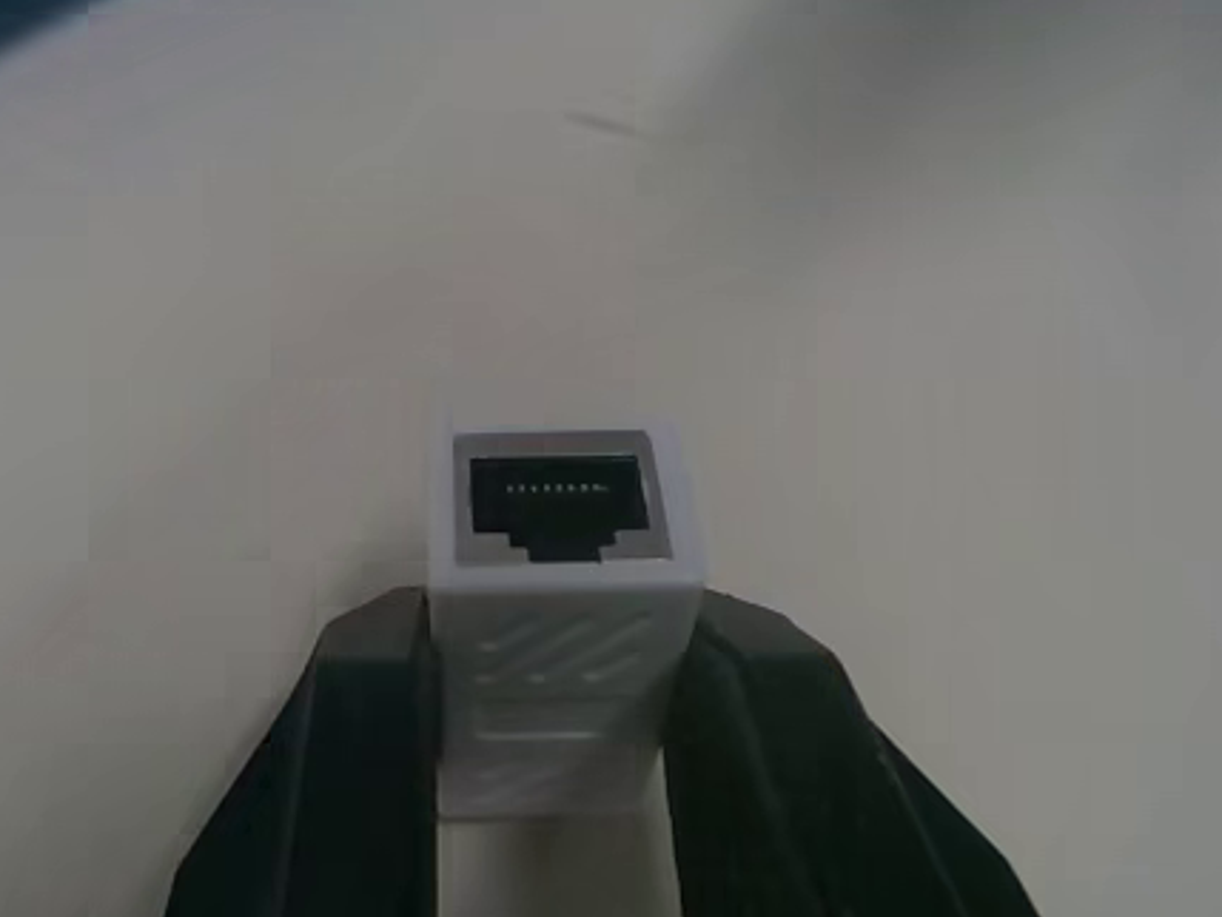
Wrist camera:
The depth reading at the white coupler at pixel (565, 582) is 8.2 centimetres.
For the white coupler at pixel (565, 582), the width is 2.0 centimetres.
